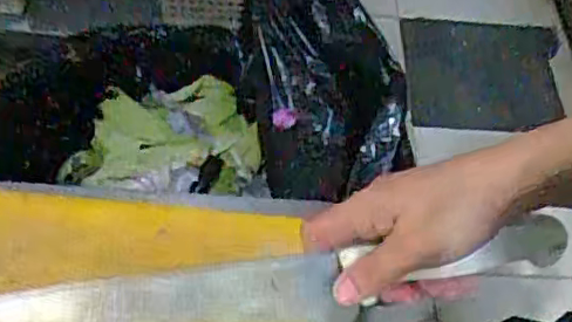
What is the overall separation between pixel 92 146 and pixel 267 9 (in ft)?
1.16

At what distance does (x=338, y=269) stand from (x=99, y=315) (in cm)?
13.8

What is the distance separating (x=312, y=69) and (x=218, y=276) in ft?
2.05

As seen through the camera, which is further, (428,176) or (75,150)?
(75,150)

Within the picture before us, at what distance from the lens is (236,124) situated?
42.80 inches

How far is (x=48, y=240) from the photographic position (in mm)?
467

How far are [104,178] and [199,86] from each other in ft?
0.67

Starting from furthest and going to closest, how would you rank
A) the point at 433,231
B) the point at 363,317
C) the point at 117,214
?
the point at 117,214 > the point at 363,317 > the point at 433,231

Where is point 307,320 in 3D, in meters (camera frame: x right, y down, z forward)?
(0.013, 0.094, 0.400)

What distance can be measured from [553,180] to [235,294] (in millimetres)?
186

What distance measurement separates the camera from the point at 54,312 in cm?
38.1

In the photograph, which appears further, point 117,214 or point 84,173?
point 84,173

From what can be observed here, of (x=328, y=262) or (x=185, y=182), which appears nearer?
(x=328, y=262)

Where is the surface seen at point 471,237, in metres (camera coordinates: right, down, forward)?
(0.099, 0.041, 0.363)

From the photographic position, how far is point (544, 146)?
1.199 ft

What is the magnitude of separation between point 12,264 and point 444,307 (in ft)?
0.93

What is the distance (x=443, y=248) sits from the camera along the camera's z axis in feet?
1.19

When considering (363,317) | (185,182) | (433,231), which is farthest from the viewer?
(185,182)

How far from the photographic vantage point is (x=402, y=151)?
919mm

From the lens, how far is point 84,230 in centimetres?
47.3

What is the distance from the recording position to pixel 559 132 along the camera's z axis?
37.1 centimetres

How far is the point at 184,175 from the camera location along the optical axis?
1046 mm

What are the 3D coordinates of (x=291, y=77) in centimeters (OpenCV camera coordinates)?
(0.7, -11.7, 96.3)
